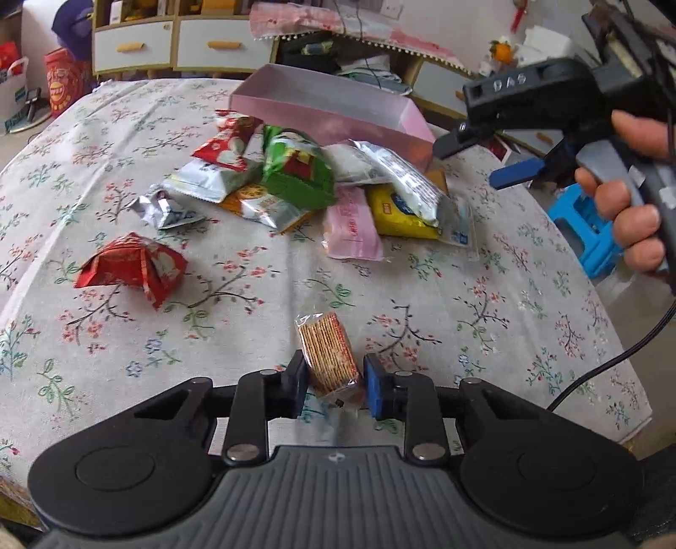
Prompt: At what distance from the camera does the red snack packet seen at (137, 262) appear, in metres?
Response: I'd estimate 0.153 m.

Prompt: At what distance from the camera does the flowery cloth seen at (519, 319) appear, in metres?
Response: I'd estimate 0.242 m.

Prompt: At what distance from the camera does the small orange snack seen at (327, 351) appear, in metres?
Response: I'd estimate 0.135 m.

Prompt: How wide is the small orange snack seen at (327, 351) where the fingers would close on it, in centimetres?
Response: Around 2.0 cm across.

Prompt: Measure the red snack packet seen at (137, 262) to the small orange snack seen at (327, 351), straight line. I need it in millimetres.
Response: Close to 118 mm.

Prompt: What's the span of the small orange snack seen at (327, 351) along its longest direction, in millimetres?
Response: Somewhere around 35 mm.

